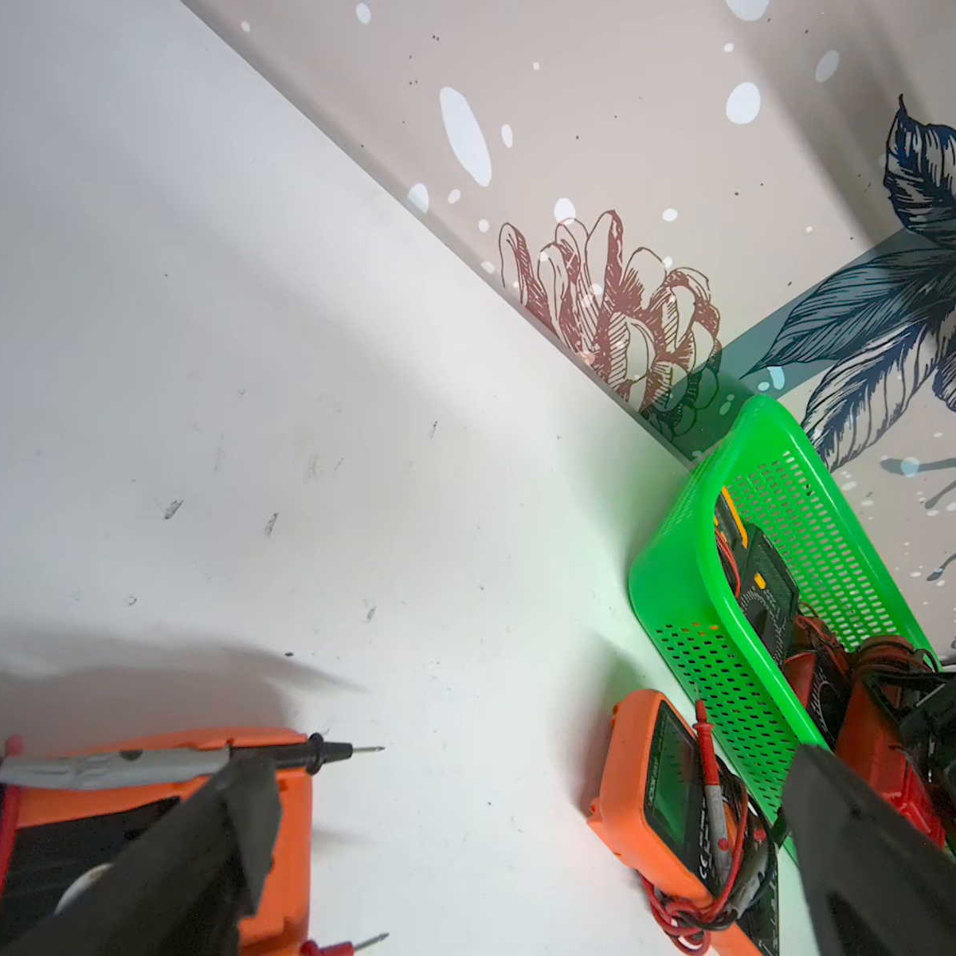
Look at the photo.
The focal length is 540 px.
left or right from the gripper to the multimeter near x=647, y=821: Right
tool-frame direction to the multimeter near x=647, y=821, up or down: Down
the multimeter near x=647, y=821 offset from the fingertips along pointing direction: 10.6 centimetres
